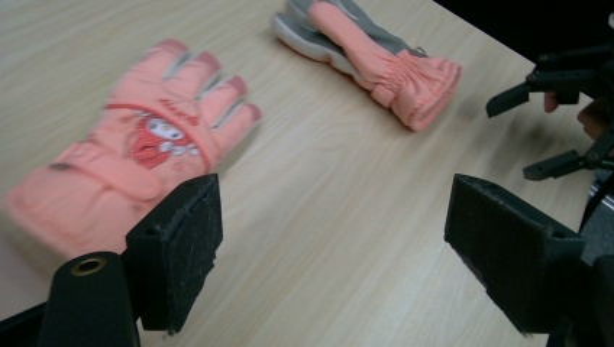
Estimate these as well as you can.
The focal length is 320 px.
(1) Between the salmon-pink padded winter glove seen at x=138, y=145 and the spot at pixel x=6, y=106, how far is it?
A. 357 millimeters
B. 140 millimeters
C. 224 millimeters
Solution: B
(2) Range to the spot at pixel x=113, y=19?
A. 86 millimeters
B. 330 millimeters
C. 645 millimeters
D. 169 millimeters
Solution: B
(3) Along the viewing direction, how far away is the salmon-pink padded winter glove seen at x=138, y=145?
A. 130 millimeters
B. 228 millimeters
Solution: B
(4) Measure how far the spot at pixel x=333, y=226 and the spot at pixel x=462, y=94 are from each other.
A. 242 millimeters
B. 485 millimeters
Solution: A
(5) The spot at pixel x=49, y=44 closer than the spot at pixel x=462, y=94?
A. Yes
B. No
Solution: A
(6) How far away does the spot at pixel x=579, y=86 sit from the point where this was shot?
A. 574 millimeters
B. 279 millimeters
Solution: B
